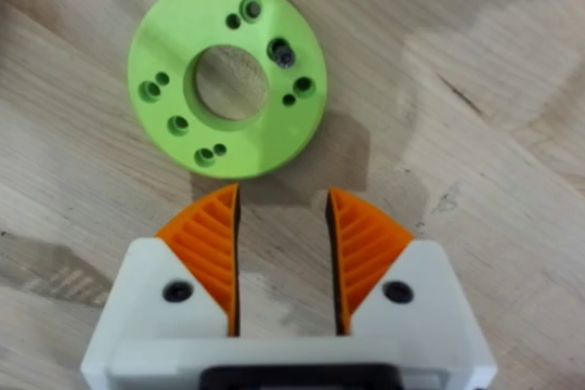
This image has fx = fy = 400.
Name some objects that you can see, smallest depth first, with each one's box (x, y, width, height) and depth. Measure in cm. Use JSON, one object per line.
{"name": "black screw", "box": [269, 38, 27, 30], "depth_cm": 16.6}
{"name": "green plastic disc", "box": [128, 0, 199, 179], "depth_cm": 16.9}

